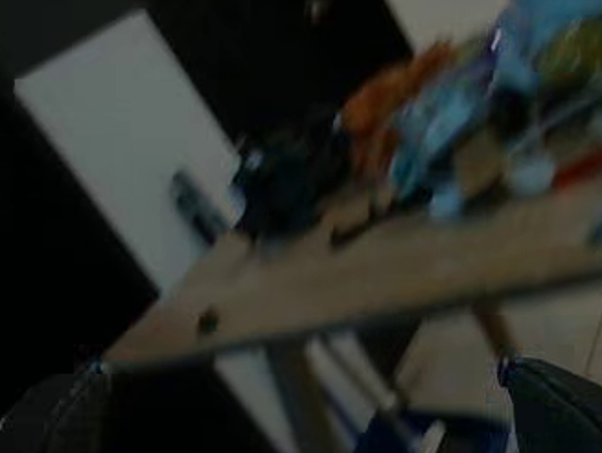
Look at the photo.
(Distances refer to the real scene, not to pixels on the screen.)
Prompt: If I drew a straight line from the spot at (x=593, y=67) to the spot at (x=376, y=277), how long would it be?
Response: ~224 millimetres

Prompt: What depth does the camera see the spot at (x=253, y=186) at?
Response: ~832 millimetres

Prompt: Which is closest to the camera between the spot at (x=376, y=277) and the spot at (x=422, y=100)?
Response: the spot at (x=376, y=277)

